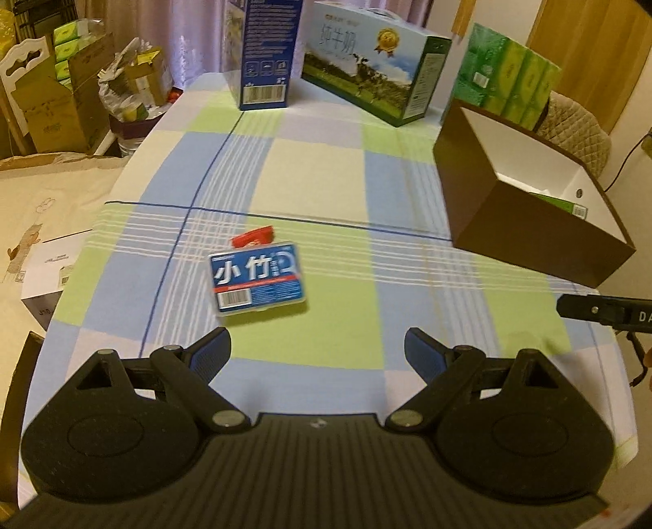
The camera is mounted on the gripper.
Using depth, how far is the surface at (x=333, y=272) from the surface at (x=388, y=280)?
6.2 centimeters
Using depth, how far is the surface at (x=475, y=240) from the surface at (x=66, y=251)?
59.7 centimeters
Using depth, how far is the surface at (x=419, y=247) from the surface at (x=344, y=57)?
43.2 centimeters
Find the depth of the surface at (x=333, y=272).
32.2 centimeters
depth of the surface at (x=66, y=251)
35.4 centimeters
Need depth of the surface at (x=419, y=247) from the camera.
36.5 centimeters
